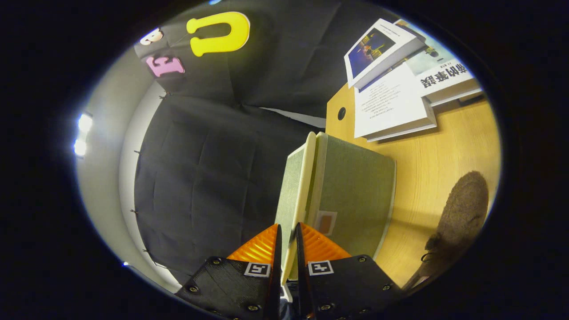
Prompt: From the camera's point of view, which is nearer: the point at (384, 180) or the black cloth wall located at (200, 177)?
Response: The point at (384, 180), it seems.

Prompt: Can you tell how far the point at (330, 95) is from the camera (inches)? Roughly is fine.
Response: Estimated at 25 in.

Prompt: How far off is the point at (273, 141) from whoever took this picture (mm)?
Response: Roughly 927 mm from the viewpoint.

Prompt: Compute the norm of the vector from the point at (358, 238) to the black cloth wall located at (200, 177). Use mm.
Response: Close to 962 mm.

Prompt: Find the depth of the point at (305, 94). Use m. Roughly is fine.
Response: The depth is 0.67 m.

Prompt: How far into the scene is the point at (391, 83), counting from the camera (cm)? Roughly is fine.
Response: 16 cm, roughly.

